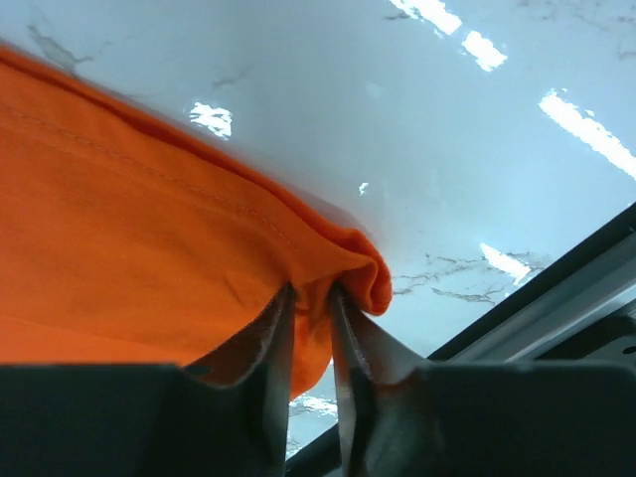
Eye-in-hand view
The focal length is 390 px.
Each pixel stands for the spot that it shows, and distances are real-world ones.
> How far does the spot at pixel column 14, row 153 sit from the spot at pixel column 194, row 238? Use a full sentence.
The distance separating the spot at pixel column 194, row 238 and the spot at pixel column 14, row 153 is roughly 5.4 cm.
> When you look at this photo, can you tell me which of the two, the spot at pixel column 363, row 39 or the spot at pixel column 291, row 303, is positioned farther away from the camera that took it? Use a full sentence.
For the spot at pixel column 363, row 39 versus the spot at pixel column 291, row 303, the deeper object is the spot at pixel column 291, row 303.
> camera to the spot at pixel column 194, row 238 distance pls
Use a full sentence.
From where the picture was taken, the spot at pixel column 194, row 238 is about 12.9 cm away.
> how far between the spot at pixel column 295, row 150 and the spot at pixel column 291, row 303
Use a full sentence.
The vector from the spot at pixel column 295, row 150 to the spot at pixel column 291, row 303 has a length of 5.2 cm.
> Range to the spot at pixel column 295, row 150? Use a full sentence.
In camera coordinates, the spot at pixel column 295, row 150 has a depth of 11.2 cm.
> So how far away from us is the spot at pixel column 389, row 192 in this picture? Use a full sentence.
The photo places the spot at pixel column 389, row 192 at a depth of 12.3 cm.
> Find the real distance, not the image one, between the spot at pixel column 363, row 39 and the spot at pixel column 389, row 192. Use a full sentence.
The spot at pixel column 363, row 39 and the spot at pixel column 389, row 192 are 4.6 cm apart.
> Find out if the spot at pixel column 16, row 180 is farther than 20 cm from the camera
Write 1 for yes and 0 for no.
0
